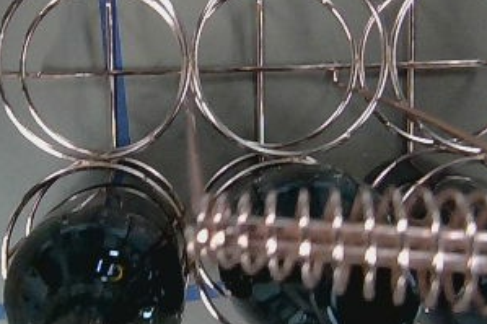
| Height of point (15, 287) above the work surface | 0.166 m |
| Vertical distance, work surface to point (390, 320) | 0.206 m |
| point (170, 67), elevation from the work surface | 0.000 m |
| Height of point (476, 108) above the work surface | 0.000 m |
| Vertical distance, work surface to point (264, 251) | 0.318 m |
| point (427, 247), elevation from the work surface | 0.316 m |
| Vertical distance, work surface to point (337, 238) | 0.318 m |
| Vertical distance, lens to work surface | 0.446 m |
